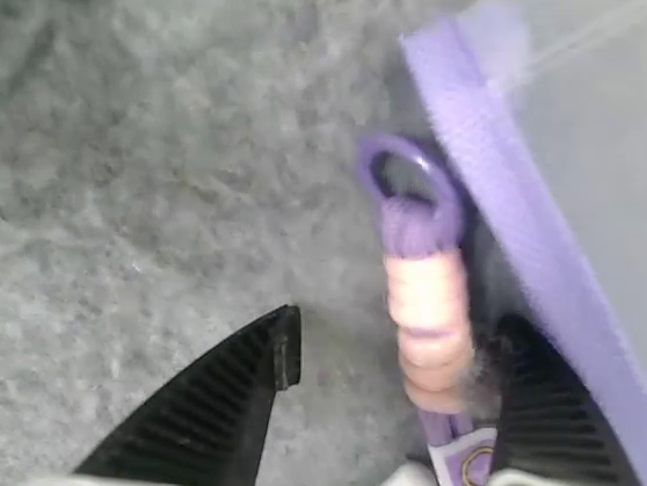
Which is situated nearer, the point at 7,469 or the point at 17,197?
the point at 17,197

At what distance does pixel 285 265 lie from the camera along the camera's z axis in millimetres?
120

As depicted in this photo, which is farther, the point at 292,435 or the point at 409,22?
the point at 292,435

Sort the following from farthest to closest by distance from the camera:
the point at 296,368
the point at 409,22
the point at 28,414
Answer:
1. the point at 28,414
2. the point at 296,368
3. the point at 409,22

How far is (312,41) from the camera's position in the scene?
0.100 m

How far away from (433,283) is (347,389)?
0.044 meters

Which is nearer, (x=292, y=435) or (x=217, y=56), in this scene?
(x=217, y=56)

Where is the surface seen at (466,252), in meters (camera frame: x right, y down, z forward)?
(0.032, 0.002, 0.116)

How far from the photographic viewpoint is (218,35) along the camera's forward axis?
100mm

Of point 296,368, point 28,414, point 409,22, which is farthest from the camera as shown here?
point 28,414

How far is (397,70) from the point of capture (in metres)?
0.101

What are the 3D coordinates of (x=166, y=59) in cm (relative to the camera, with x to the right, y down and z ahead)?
(-3.0, -3.6, 10.2)

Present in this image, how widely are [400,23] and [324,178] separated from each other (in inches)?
1.32

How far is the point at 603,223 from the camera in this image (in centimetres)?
11.2

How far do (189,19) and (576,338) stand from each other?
9.6cm

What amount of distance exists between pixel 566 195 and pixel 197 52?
81mm

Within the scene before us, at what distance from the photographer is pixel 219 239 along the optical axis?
118 mm

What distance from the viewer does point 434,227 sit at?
0.102m

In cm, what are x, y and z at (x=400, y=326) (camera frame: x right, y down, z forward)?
(1.7, 1.9, 11.7)

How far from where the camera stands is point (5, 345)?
13.6cm

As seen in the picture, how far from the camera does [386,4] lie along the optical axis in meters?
0.096

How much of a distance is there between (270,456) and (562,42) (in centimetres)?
12.5

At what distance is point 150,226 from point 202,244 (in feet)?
0.039
